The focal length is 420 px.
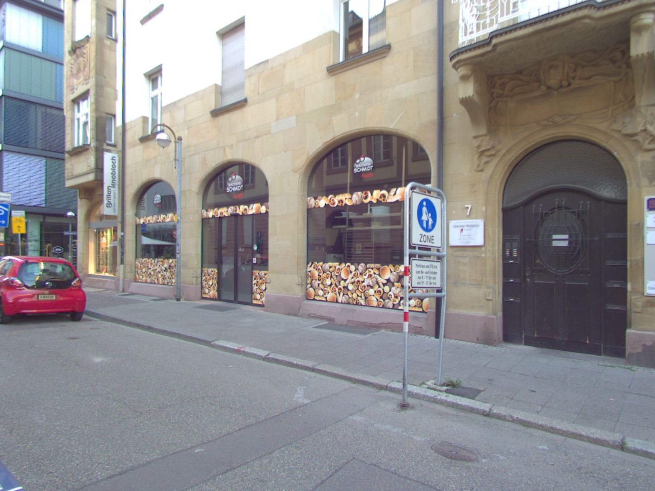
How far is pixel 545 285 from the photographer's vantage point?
6288 mm

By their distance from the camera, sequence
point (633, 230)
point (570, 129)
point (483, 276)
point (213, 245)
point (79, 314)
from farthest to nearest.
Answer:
point (213, 245)
point (79, 314)
point (483, 276)
point (570, 129)
point (633, 230)

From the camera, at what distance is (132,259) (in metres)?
14.3

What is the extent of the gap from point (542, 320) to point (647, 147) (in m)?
2.59

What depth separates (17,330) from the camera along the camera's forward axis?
8019mm

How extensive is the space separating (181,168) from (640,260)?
10813 millimetres

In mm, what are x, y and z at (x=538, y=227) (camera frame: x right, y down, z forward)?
(3141, -256, 6376)

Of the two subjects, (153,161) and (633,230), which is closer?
(633,230)

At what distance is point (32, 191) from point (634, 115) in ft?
100

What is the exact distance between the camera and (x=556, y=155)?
30.5ft

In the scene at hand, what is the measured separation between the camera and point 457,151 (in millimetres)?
6799

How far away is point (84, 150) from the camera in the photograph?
1496 cm

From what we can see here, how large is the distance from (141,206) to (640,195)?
1406 centimetres

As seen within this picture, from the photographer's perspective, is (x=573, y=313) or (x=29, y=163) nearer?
(x=573, y=313)

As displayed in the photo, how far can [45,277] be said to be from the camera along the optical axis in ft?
32.3

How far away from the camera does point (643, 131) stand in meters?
5.30

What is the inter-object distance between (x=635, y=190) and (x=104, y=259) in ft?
56.3

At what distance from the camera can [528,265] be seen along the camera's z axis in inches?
254

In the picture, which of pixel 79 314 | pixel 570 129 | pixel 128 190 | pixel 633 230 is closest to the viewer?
pixel 633 230

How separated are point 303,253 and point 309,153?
2087 mm

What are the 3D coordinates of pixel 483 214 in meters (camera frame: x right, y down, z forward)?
(2.41, -0.46, 6.57)

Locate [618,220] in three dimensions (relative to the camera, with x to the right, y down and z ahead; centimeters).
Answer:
(388, -32, 576)
